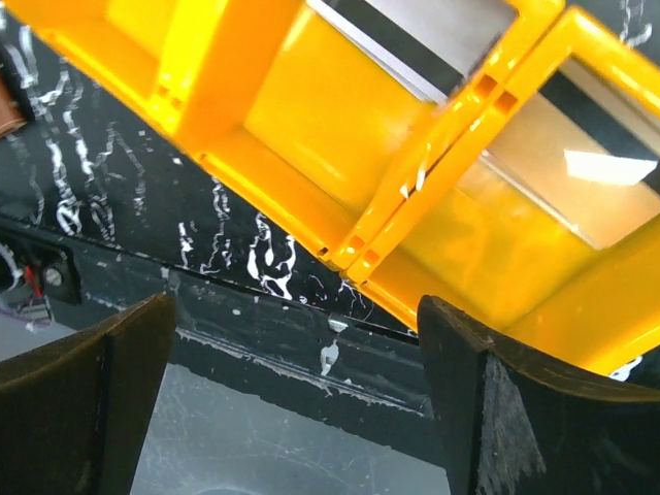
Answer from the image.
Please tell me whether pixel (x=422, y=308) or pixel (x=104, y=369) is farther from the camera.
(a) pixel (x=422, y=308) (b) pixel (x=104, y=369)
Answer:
(a)
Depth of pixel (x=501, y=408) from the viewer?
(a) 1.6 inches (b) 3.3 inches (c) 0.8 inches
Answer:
(b)
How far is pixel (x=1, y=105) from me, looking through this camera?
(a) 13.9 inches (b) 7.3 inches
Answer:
(a)
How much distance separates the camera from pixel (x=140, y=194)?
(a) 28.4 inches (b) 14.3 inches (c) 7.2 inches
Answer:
(b)
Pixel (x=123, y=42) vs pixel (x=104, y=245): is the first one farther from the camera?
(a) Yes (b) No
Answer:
(b)
